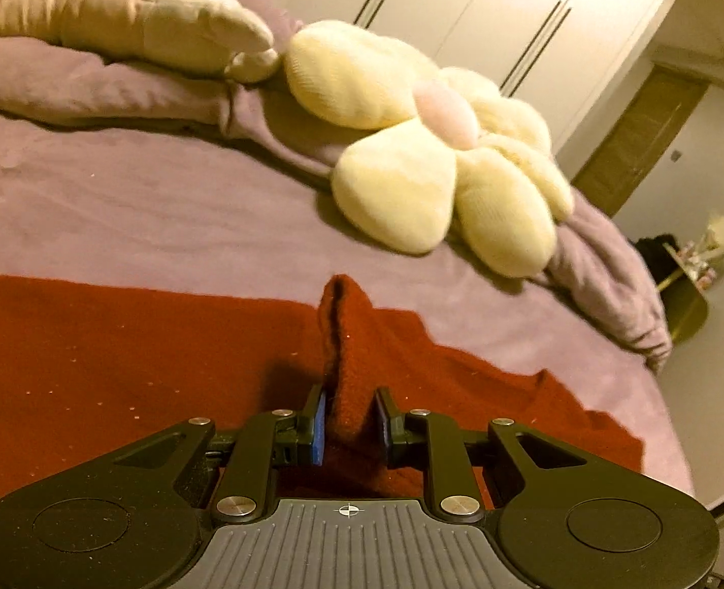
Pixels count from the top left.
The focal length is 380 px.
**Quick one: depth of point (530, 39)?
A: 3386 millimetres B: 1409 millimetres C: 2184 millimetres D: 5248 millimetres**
B

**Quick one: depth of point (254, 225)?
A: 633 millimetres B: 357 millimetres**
B

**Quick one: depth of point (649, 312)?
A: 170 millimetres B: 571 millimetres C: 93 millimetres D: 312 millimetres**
B

